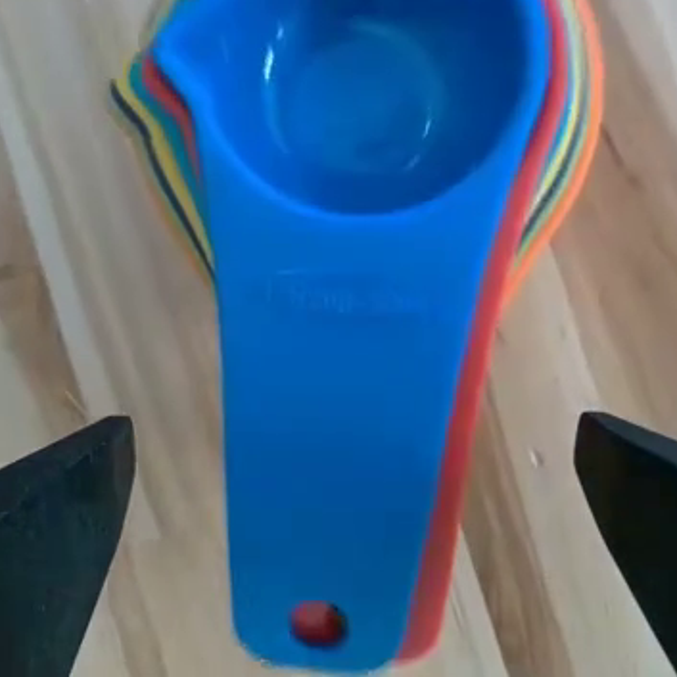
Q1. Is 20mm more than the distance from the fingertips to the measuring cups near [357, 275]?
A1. Nope.

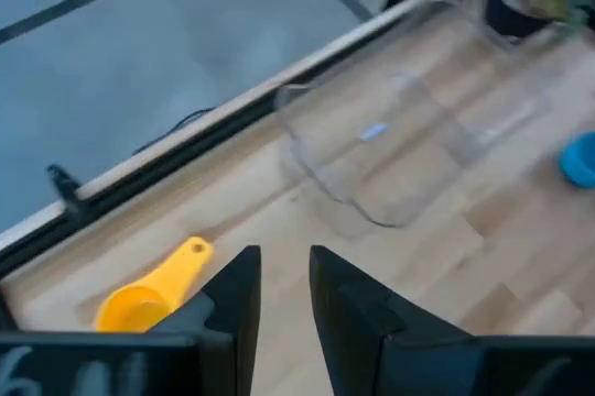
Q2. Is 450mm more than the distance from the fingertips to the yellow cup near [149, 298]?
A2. Yep.

